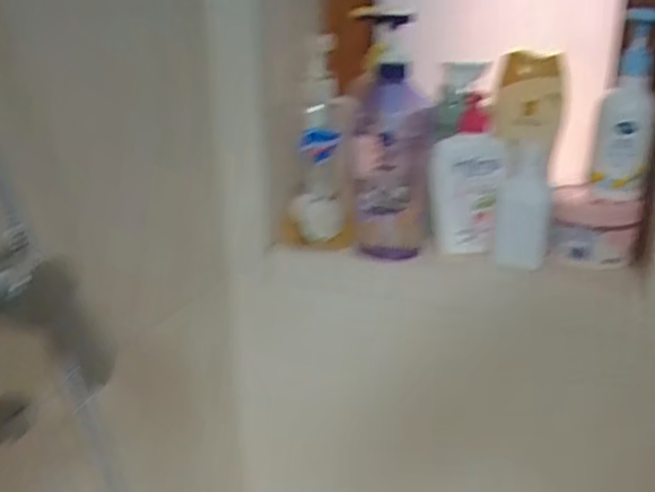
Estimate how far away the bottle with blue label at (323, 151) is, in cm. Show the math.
Endpoints: (324, 34), (318, 243)
True span ≈ 22.7 cm
Span in the image = √((324 - 318)² + (243 - 34)²) = 209 px
Focal length ≈ 660 px
Distance from the camera = focal length · true span / span in the image = 660 · 22.7 / 209 = 71.7 cm
